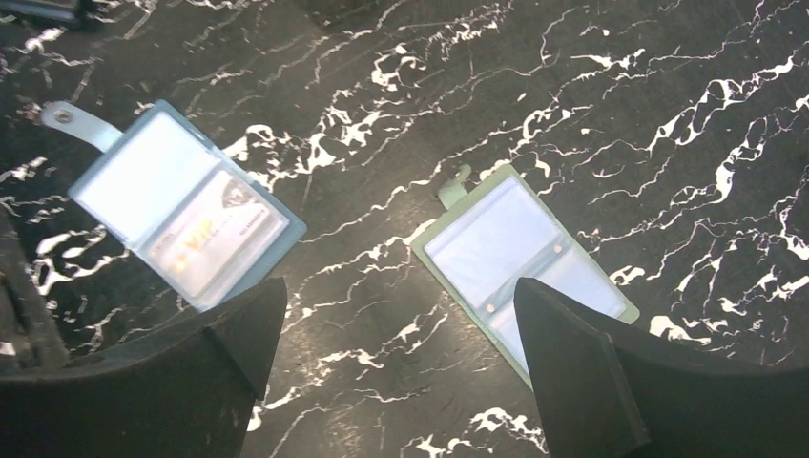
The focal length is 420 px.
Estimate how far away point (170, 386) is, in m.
0.07
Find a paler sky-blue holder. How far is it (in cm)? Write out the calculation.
Pixel: (177, 202)
Opposite edges: (115, 236), (204, 136)
Span in the image = √((204 − 115)² + (236 − 136)²) = 134 px
Physical span ≈ 10.1 cm
Distance = focal length × physical span / span in the image = 420 × 10.1 / 134 = 31.7 cm
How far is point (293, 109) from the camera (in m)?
0.34
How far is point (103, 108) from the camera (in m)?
0.33
